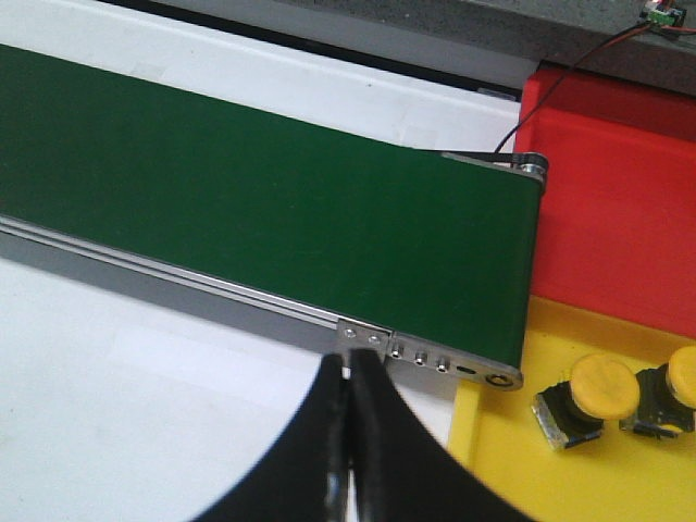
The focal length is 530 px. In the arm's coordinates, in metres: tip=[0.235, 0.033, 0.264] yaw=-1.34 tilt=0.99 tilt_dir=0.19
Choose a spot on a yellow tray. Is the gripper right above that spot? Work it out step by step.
Yellow tray: pixel (624, 475)
Going straight down, the gripper lands: below the image
Gap right in the image ≈ 0.187 m
Gap up in the image ≈ 0.043 m
Image right, in the arm's axes = (cos(yaw), sin(yaw)) = (cos(-1.34), sin(-1.34)) = (0.229, -0.973)
Image up, in the arm's axes = (-sin(yaw), cos(yaw)) = (0.973, 0.229)
Move = gap right × image right + gap up × image up = 0.187 × (0.229, -0.973) + 0.043 × (0.973, 0.229) = (0.085, -0.172) m
New position = tip + move = (0.235, 0.033) + (0.085, -0.172) = (0.320, -0.139) m
Length of the move = √(0.085² + (-0.172)²) = 0.192 m
Lined up (within 0.02 m)? 0.192 ≥ 0.02, so no
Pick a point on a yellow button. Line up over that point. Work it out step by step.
Yellow button: pixel (605, 388)
Going straight down, the gripper lands: below the image
Gap right in the image ≈ 0.150 m
Gap up in the image ≈ 0.072 m
Image right, in the arm's axes = (cos(yaw), sin(yaw)) = (cos(-1.34), sin(-1.34)) = (0.229, -0.973)
Image up, in the arm's axes = (-sin(yaw), cos(yaw)) = (0.973, 0.229)
Move = gap right × image right + gap up × image up = 0.150 × (0.229, -0.973) + 0.072 × (0.973, 0.229) = (0.104, -0.129) m
New position = tip + move = (0.235, 0.033) + (0.104, -0.129) = (0.339, -0.096) m
Length of the move = √(0.104² + (-0.129)²) = 0.166 m
Lined up already (within 0.02 m)? 0.166 ≥ 0.02, so no
